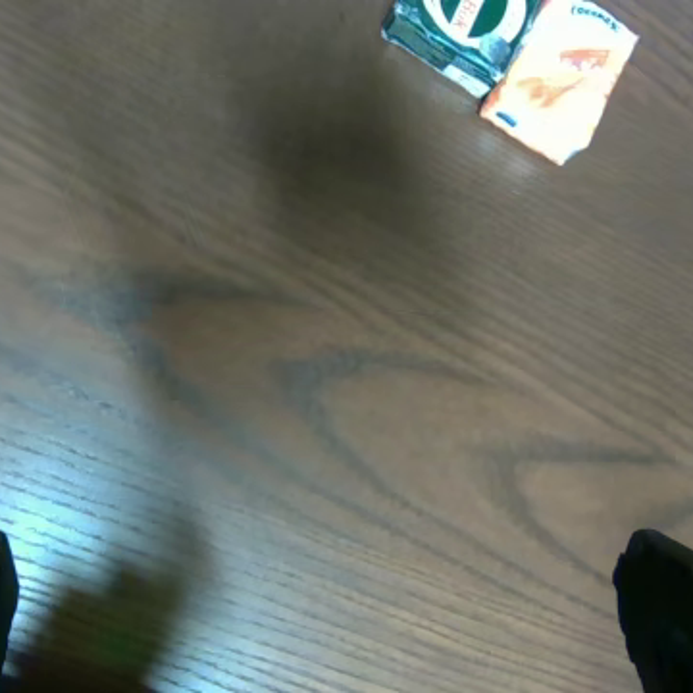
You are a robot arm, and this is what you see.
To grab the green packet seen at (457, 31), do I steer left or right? Right
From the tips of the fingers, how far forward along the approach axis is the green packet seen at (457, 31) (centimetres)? 25.4 centimetres
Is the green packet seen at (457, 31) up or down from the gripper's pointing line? Up
